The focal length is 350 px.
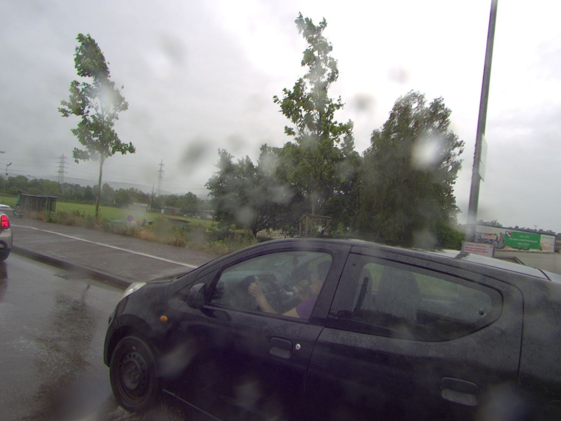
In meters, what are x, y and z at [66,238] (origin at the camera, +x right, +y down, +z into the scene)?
(-6.64, 0.84, 10.85)

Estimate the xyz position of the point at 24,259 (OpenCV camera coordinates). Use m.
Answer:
(-5.67, 1.04, 7.73)

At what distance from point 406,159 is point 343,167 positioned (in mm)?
29581

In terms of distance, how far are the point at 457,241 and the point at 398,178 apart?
25033 mm

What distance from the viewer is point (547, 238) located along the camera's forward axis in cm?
4540

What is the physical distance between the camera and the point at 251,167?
45.0m

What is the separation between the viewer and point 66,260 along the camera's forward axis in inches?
300

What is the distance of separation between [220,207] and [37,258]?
35686mm

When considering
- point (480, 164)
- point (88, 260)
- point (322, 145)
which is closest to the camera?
point (480, 164)

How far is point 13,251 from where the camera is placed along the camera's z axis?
22.3ft

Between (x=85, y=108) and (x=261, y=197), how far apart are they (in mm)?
34432

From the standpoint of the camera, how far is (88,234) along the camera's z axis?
12237 mm

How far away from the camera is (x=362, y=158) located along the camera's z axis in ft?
107

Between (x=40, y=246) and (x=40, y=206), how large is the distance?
1161cm

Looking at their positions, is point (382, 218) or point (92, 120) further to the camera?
point (382, 218)

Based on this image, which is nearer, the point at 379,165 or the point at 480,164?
the point at 480,164

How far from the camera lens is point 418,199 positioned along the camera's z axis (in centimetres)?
3691

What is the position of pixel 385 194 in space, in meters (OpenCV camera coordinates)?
(9.36, -1.38, 30.82)

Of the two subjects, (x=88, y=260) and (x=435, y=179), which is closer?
(x=88, y=260)

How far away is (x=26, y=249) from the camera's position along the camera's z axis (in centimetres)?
834

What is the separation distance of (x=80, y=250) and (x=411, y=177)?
32107 millimetres

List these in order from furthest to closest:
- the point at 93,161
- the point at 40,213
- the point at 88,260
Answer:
the point at 40,213
the point at 93,161
the point at 88,260

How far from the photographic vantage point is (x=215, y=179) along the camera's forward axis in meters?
44.3
